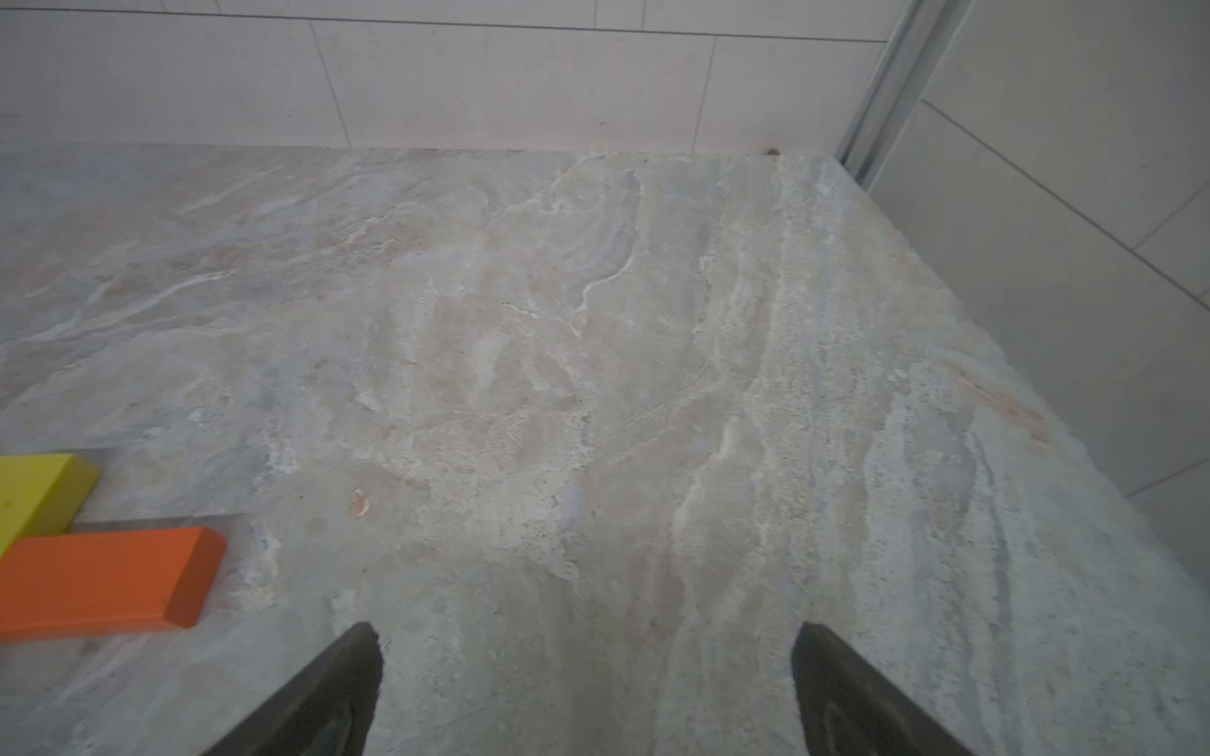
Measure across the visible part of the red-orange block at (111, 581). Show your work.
True size ≈ 3.5 cm
Edges: (108, 532), (115, 633)
Apparent size = √((115 - 108)² + (633 - 532)²) = 101 px
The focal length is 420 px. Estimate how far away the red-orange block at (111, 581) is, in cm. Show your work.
Depth = focal length × true size / apparent size = 420 × 3.5 / 101 = 14.6 cm
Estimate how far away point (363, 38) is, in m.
0.317
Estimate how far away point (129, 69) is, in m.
0.310
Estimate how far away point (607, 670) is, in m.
0.145
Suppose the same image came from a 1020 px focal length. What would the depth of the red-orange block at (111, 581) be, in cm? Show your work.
Depth = focal length × true size / apparent size = 1020 × 3.5 / 101 = 35.3 cm
